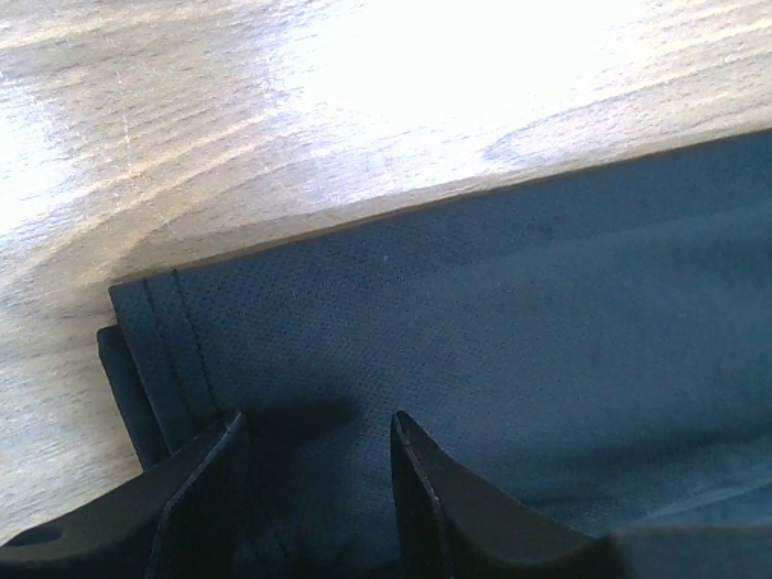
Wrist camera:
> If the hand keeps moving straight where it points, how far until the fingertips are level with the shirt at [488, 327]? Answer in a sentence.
The approach depth from the fingertips to the shirt at [488, 327] is about 2.9 centimeters.
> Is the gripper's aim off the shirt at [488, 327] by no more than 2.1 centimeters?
Nope
